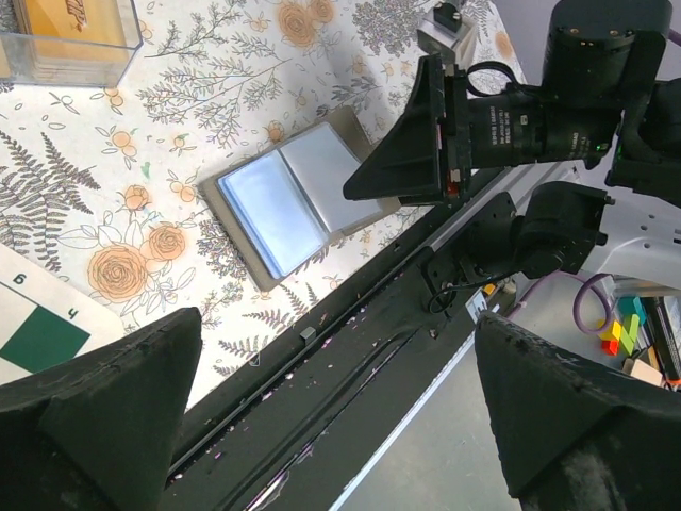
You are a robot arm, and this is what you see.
Left of the end effector or right of it, where's the orange credit cards located at (69, 26)? Left.
Which way should I jog the tool to line it up with the black rail located at (356, 352), left or right? Right.
Advance the TCP 0.09 metres along its approach direction: would it remain short of the orange credit cards located at (69, 26)? Write 1 for yes and 0 for no. 1
